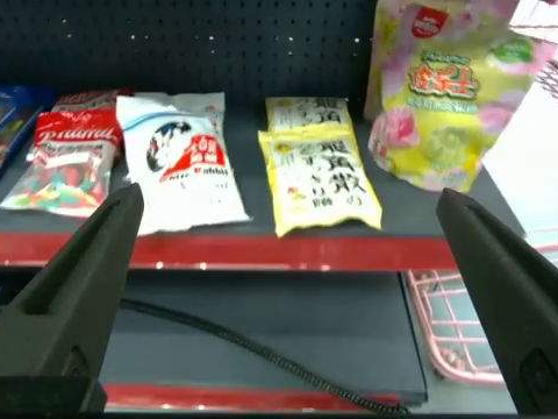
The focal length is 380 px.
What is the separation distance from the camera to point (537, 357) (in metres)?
0.082

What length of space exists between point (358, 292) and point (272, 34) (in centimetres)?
51.8

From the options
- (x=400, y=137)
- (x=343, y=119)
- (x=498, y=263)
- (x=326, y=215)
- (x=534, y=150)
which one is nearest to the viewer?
(x=498, y=263)

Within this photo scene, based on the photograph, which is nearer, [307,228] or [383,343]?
[307,228]

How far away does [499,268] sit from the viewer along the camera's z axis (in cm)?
9.6

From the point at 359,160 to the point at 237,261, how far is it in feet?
0.690

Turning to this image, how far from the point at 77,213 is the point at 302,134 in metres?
0.300

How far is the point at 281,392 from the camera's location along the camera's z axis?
2.169ft

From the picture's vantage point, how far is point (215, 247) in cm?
41.9

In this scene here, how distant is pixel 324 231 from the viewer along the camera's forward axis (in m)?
0.428

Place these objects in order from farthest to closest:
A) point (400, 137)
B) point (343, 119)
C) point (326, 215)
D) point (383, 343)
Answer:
point (383, 343)
point (343, 119)
point (400, 137)
point (326, 215)

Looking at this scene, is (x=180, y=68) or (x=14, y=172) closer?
(x=14, y=172)

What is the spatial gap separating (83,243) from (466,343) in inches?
32.00

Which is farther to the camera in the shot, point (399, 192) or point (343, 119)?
point (343, 119)

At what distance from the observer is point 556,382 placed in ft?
0.250

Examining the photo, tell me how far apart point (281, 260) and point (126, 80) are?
15.44 inches

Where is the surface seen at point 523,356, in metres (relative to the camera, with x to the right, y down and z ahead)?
(0.054, 0.032, 0.086)

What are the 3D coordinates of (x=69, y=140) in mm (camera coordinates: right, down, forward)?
(-268, -88, 481)

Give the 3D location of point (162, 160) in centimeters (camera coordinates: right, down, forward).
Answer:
(-13.8, -5.8, 44.9)

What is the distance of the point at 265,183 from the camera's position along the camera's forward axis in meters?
0.481

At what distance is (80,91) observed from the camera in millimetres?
606

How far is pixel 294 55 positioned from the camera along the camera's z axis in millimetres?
572

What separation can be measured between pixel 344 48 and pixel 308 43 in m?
0.053
